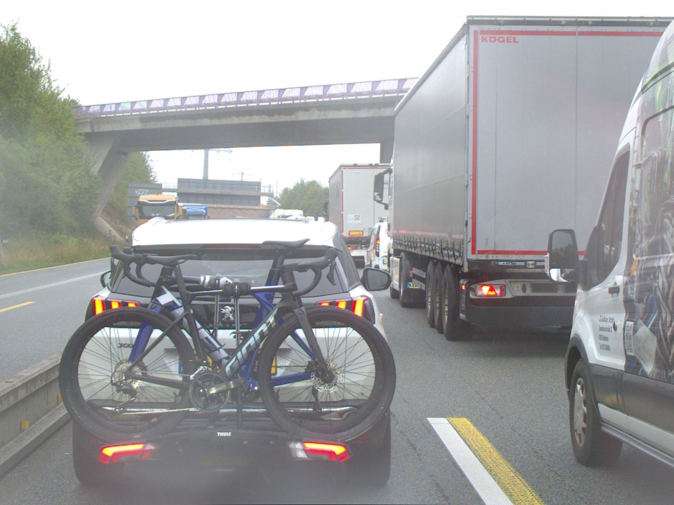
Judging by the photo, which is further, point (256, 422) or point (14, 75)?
point (14, 75)

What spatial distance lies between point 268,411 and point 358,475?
59 cm

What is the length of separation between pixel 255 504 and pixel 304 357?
0.85m

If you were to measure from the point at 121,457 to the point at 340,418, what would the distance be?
3.48ft

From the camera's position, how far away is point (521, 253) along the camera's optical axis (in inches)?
655

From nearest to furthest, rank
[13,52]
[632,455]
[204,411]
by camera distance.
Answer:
[204,411]
[632,455]
[13,52]

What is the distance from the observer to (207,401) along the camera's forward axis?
22.8 ft

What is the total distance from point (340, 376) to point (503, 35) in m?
10.1

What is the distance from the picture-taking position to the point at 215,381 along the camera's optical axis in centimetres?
717

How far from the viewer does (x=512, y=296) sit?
1681cm

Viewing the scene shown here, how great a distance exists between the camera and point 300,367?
23.6ft

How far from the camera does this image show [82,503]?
682 cm

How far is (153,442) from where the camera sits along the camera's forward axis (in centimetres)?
688

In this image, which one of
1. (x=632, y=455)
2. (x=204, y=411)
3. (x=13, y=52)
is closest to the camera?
(x=204, y=411)

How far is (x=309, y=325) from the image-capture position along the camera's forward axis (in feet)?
23.3

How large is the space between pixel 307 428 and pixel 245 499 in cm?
45

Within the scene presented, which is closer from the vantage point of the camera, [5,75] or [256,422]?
[256,422]

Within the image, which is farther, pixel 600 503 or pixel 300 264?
pixel 600 503

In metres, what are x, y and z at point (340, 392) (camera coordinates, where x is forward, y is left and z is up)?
(7.06, -0.02, -0.68)

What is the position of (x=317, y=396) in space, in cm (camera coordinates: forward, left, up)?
(747, 10, -74)

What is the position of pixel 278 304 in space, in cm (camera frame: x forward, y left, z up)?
(702, 29, -25)

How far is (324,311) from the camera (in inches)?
289

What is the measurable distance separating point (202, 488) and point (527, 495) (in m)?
2.29
